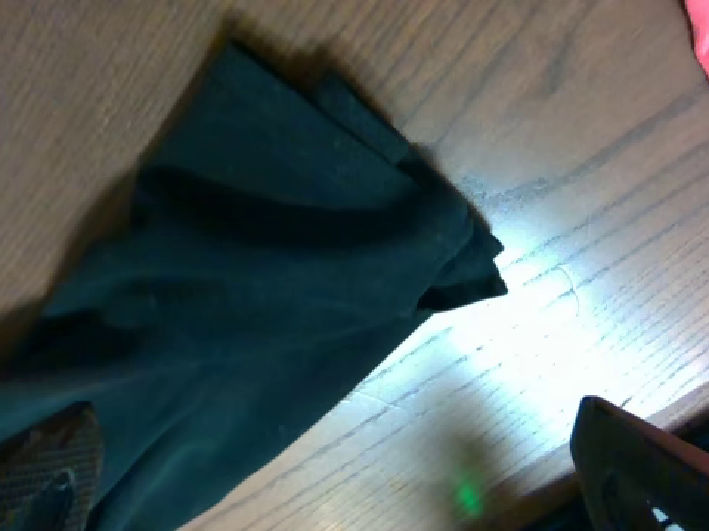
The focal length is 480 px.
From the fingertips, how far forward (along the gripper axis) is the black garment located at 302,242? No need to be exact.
Roughly 12 cm

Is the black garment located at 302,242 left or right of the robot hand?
Left

